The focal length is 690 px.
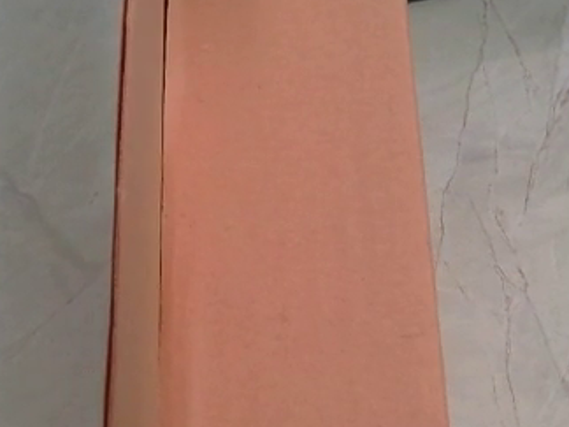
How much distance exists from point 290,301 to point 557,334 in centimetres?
12.2

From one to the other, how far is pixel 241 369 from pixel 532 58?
0.174 m

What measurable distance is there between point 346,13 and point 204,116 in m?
0.028

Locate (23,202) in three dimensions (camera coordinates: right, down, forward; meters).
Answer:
(-0.085, -0.003, 0.227)

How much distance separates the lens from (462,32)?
0.764 ft

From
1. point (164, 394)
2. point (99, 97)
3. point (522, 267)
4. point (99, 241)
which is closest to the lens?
point (164, 394)

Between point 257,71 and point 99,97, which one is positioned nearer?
point 257,71

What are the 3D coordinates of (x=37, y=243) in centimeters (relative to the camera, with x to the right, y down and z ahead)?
(-7.8, 1.0, 22.1)

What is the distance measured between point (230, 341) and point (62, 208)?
148 mm

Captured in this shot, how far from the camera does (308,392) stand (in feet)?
0.295

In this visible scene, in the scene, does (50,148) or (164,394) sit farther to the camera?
(50,148)

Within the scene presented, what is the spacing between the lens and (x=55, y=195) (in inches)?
8.93

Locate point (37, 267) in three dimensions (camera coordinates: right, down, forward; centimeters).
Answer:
(-7.7, 1.7, 21.7)

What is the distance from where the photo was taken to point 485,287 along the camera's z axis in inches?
7.74

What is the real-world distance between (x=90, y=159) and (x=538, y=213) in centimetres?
14.2

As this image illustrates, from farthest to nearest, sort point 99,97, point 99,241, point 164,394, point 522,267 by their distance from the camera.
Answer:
point 99,97, point 99,241, point 522,267, point 164,394

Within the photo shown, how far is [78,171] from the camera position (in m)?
0.230

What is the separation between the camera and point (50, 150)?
234 millimetres

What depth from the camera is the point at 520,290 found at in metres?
0.195

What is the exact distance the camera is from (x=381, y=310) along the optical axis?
94 mm

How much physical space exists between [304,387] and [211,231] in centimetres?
2.6

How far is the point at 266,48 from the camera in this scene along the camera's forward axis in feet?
0.364

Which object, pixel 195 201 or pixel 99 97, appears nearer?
pixel 195 201
